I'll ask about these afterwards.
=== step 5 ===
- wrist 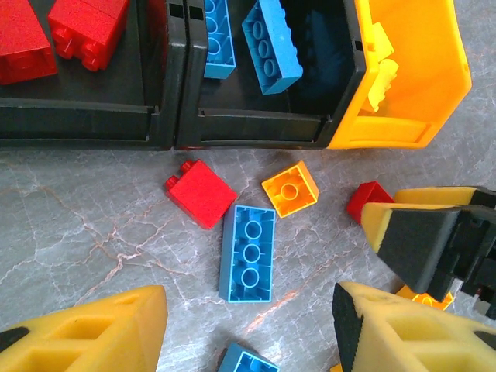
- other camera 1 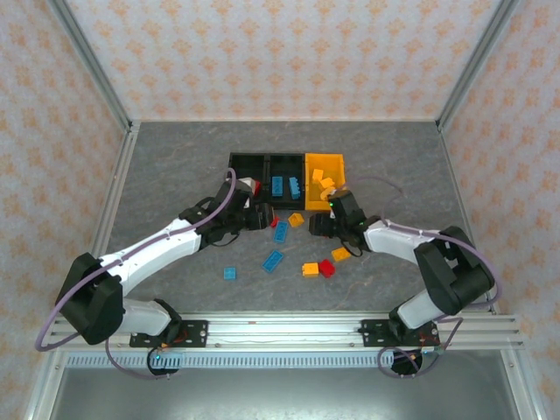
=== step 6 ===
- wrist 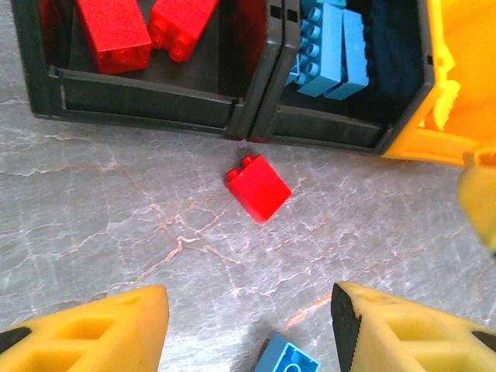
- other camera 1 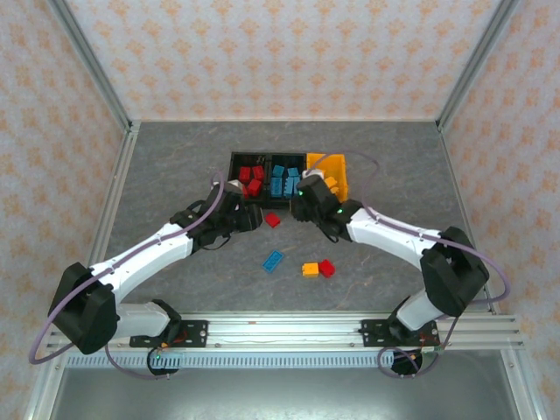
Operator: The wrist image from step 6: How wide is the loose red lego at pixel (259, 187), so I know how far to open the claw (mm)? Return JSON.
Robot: {"answer_mm": 35}
